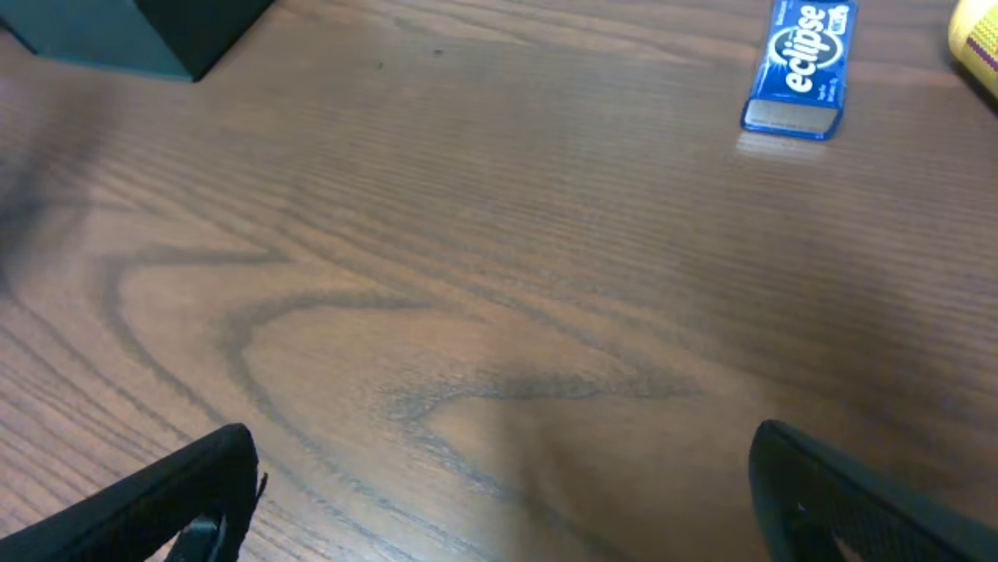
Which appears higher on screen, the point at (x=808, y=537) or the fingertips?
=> The fingertips.
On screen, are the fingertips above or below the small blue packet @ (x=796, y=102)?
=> Below.
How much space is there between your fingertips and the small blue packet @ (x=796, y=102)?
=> 8 inches.
